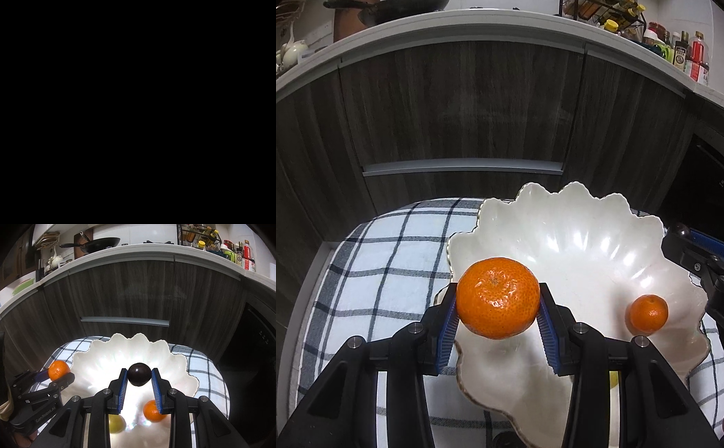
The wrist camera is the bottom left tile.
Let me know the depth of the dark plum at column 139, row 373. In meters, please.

0.110

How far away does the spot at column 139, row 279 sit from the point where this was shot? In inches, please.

16.7

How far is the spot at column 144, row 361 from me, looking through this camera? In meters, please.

0.270

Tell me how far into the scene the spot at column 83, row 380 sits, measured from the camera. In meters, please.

0.225

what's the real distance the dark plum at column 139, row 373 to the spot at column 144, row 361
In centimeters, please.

16.1

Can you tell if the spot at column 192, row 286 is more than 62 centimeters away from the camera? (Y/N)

N

